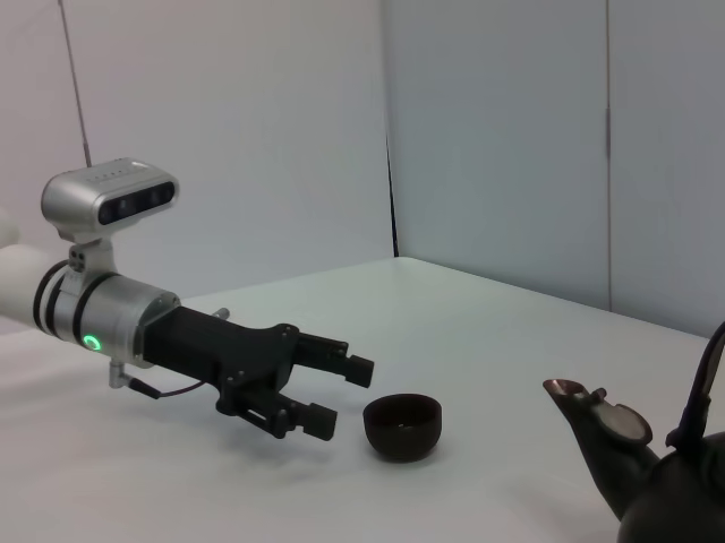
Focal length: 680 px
The depth of the point at (135, 212) is 17.6 inches.
The point at (95, 143) sits 31.7 inches from the camera.
The photo places the point at (402, 88) at a depth of 37.2 inches.
Out of the point at (546, 134) and the point at (250, 109), closest to the camera is the point at (546, 134).
In this image, the depth of the point at (201, 342) is roughly 17.3 inches.
